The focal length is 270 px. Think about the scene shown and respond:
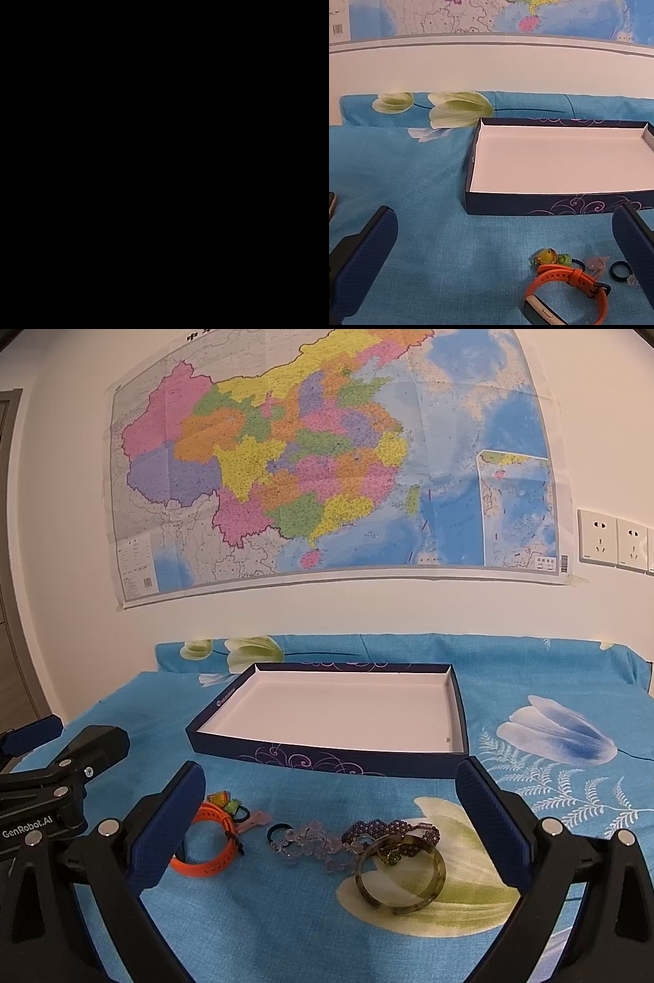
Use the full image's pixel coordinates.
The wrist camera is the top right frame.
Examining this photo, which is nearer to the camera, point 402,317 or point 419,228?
point 402,317

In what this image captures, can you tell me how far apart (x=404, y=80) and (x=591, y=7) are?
1.270ft

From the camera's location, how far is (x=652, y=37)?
0.417 metres

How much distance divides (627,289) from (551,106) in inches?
14.19

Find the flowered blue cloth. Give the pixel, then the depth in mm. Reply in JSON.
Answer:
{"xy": [416, 181], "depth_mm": 334}

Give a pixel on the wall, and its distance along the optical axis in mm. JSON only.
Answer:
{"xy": [509, 74], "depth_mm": 480}

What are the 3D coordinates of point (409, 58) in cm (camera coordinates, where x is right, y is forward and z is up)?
(-16.1, 47.2, 19.7)

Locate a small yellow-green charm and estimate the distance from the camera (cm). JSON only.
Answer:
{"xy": [548, 257], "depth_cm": 23.0}

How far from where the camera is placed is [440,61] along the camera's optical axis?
47.4 cm

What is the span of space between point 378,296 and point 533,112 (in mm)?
400

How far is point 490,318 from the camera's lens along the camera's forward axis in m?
0.187

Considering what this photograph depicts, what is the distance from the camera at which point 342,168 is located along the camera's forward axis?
0.350m

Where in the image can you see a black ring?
[619, 270]

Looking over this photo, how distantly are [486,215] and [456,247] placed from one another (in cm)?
5.3

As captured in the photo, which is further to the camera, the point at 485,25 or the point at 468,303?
the point at 485,25

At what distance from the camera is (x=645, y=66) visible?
450 mm

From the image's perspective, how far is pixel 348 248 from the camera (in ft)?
0.252

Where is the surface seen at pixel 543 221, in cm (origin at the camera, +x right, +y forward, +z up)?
(5.5, 28.0, -6.4)

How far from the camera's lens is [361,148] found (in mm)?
399

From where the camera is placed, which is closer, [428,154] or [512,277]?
[512,277]

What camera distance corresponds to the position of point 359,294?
0.241ft

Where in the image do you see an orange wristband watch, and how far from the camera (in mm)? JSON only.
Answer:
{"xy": [565, 303], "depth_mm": 195}
